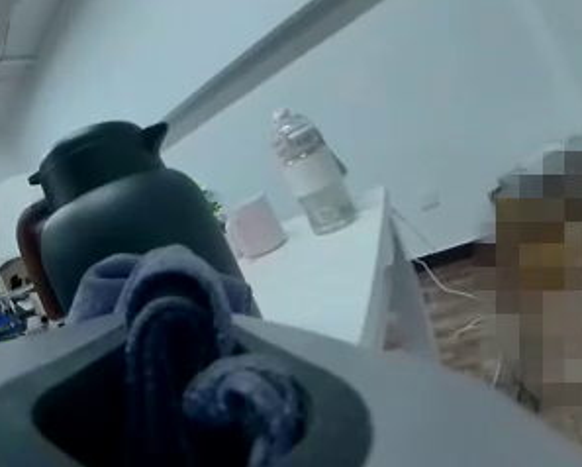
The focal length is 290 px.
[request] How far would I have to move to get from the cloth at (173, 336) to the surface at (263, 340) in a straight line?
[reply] Somewhere around 0.1 ft.
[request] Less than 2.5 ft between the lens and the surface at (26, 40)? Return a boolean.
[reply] false
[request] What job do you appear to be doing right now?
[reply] Handling a bluish cloth
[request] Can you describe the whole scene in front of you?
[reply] A bluish fabric item is bunched up at your gripper in the foreground, with a dark jug with a spout behind it. A pink cup and a clear bottle stand on a white table next to a pale wall. On the right, a wooden-looking floor with some white cables is visible, and part of the view is pixelated.
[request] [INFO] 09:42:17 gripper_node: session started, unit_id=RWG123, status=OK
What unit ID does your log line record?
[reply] The unit ID recorded is RWG123.
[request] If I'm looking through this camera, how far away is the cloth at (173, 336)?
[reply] Somewhere near 0.3 ft.
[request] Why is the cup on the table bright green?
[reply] The cup on the table is actually pale pink, not bright green.
